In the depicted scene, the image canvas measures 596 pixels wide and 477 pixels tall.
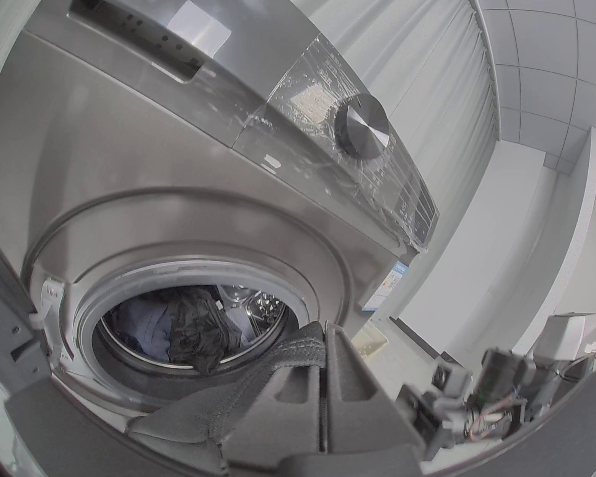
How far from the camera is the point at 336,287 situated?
27.5 cm

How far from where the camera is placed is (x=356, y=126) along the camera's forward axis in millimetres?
139

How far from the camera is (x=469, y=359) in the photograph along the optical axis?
1599 millimetres

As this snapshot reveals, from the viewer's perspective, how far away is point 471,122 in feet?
3.82

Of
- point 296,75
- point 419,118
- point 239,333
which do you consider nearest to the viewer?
point 296,75

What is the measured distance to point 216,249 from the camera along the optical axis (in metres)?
0.17

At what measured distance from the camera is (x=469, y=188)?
1.68m

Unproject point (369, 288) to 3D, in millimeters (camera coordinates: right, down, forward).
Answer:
(118, 85, 314)

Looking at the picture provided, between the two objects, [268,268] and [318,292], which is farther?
[318,292]

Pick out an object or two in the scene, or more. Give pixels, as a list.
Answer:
- fabric (242, 399)

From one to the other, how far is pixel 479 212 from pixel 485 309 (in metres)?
1.14

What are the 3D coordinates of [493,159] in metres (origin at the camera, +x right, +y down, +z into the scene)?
(2.576, -1.003, 1.761)

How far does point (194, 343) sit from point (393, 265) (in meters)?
0.43

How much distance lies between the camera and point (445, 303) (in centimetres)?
183.4

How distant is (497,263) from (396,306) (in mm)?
1259

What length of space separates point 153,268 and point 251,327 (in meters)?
0.45

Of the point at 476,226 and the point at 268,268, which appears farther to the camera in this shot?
the point at 476,226

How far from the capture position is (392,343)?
1687 millimetres
